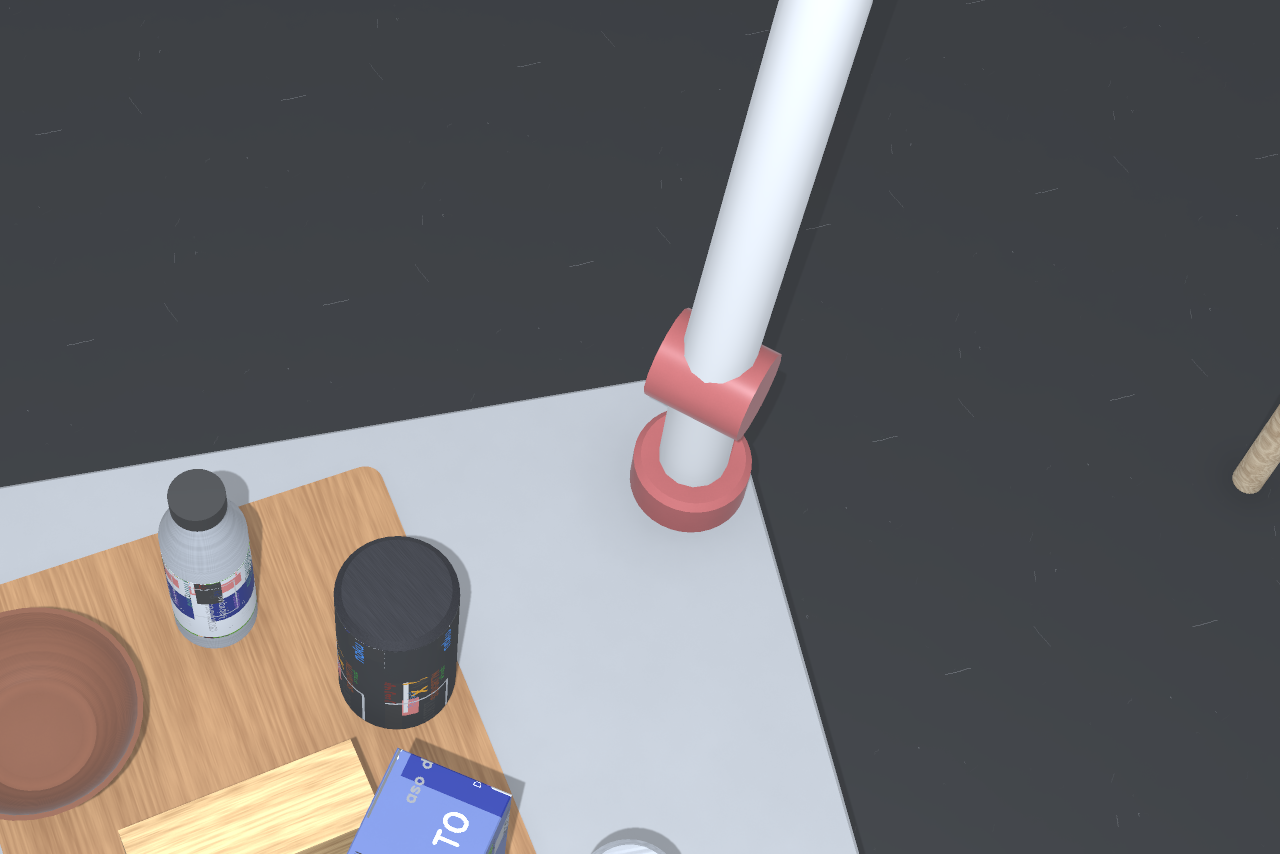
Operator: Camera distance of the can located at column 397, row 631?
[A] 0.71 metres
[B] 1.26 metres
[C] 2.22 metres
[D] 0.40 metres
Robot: B
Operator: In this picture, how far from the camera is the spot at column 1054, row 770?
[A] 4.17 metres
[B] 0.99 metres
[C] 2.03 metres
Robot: C
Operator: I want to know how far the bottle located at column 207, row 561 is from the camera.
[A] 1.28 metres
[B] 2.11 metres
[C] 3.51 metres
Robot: A
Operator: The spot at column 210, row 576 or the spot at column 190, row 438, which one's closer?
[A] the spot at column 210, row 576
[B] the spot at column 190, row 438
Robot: A
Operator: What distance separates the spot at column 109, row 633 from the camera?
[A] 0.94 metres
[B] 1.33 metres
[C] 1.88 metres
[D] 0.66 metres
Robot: B
